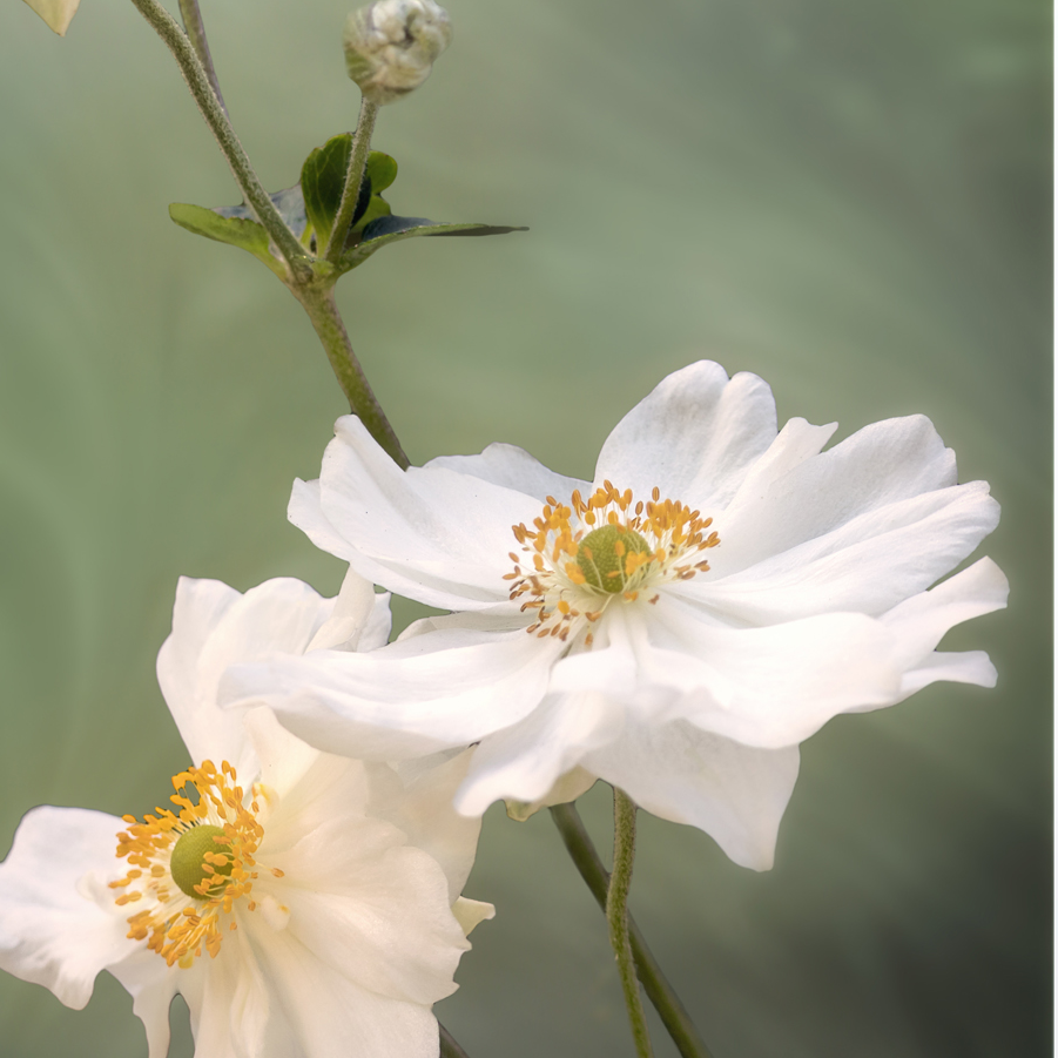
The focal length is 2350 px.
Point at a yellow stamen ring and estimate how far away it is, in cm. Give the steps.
Location: (604, 557)
Edge pixels: (509, 593), (708, 518)
Size in the image = sqrt((708 - 509)^2 + (593 - 518)^2) = 213 px
Physical size: about 2.0 cm
Depth = focal length * physical size / size in the image = 2350 * 2.0 / 213 = 22.1 cm
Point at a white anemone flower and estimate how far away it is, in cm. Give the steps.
Location: (646, 601)
Edge pixels: (234, 671), (989, 560)
Size in the image = sqrt((989 - 234)^2 + (671 - 560)^2) = 763 px
Physical size: about 7.1 cm
Depth = focal length * physical size / size in the image = 2350 * 7.1 / 763 = 21.9 cm
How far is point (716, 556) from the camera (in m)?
0.231
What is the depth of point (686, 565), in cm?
23.0
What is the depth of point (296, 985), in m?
0.229
